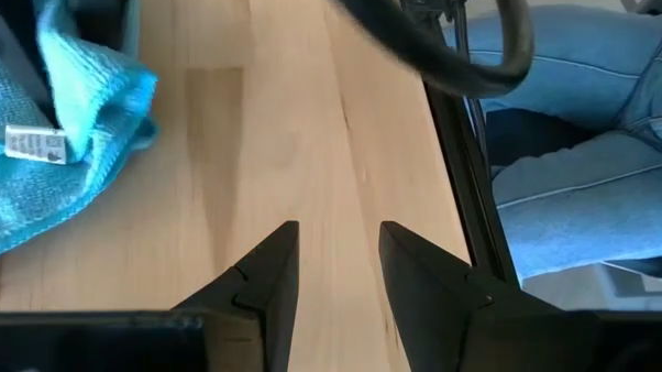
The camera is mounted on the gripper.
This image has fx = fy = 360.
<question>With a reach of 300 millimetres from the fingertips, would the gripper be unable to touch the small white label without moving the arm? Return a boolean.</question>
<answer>false</answer>
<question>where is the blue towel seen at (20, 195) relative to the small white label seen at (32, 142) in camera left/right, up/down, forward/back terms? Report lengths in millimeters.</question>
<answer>left: 7 millimetres / down: 22 millimetres / forward: 2 millimetres</answer>
